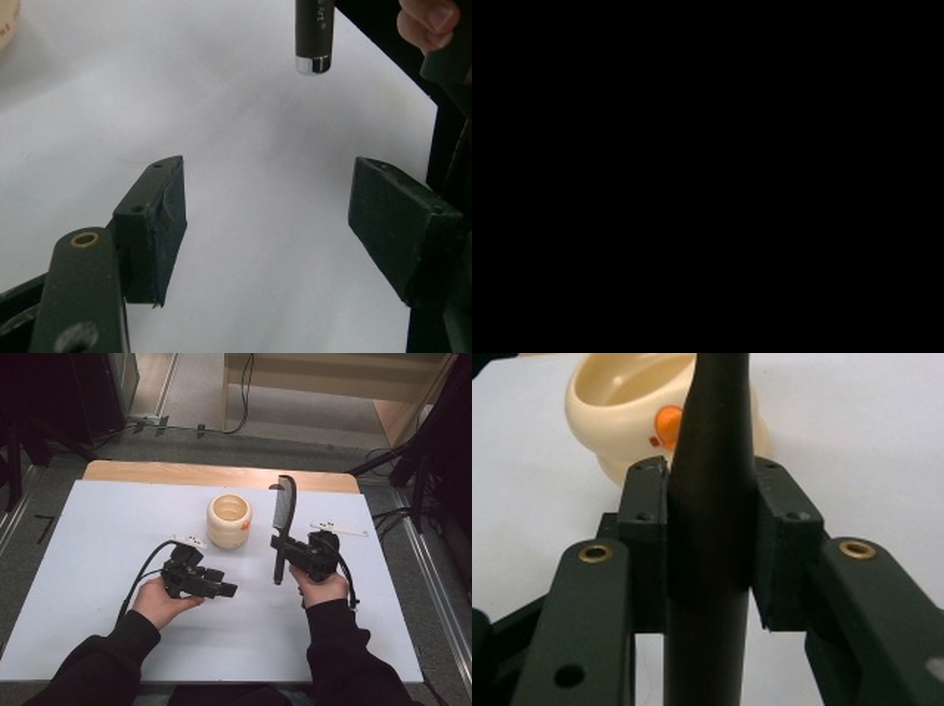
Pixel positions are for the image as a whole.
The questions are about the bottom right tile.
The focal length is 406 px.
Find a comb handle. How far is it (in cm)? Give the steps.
Pixel: (709, 508)
Opposite edges: (667, 498), (755, 500)
Apparent size = sqrt((755 - 667)^2 + (500 - 498)^2) = 88 px
True size ≈ 1.9 cm
Depth = focal length * true size / apparent size = 406 * 1.9 / 88 = 8.8 cm
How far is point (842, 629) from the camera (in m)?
0.064
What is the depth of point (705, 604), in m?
0.090
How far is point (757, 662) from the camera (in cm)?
19.5
